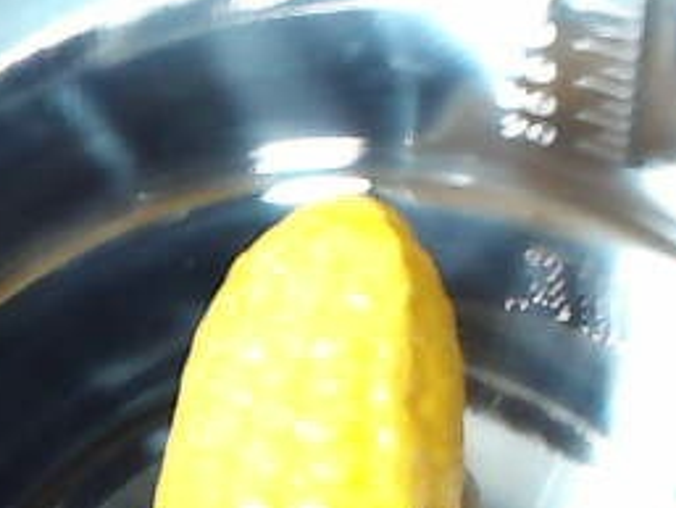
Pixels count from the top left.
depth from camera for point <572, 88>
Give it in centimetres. 15.1 cm.
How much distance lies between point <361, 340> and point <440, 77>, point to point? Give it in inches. 1.8 in.
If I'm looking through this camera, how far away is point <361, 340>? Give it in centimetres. 13.1 cm.
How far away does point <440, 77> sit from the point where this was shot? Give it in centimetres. 15.9 cm.
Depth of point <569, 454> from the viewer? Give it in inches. 7.3 in.
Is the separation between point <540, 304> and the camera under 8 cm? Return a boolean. False
